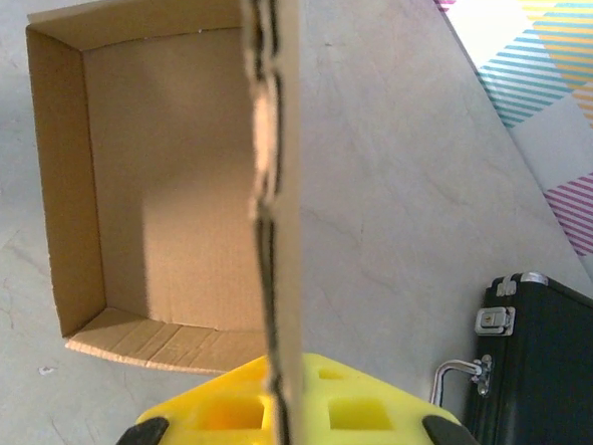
- Which is the closer of the two, point (506,227) or point (218,344)?
- Point (218,344)
- Distance to point (345,353) exceeds distance to point (115,114) by how much?
- 8.6 cm
- distance camera point (120,425)
- 27.4 cm
- Give me the range from the camera to point (484,303).
- 40.3 cm
- Report the depth value at point (405,182).
- 41.9 cm
- Not the pixel distance, the real one: how far is point (218,344) from point (405,182)?
- 26.5 cm
